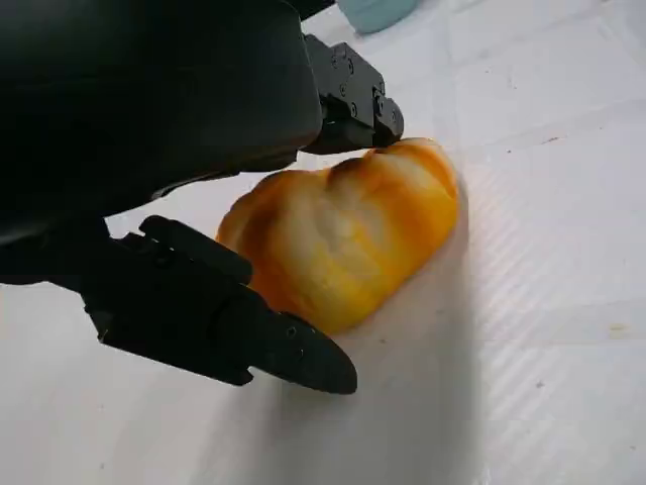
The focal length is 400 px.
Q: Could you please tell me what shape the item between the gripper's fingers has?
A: It has a rounded, elongated shape with a bumpy, lobed outline.
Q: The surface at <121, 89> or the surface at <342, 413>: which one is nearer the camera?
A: the surface at <121, 89>
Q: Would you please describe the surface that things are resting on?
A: It is a white surface with some small specks and marks on it.
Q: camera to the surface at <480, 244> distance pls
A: ~0.152 metres
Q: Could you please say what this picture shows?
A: The picture shows a black robotic gripper with its fingers around a golden-brown item that looks like bread, with part of a light blue-green object at the top edge.
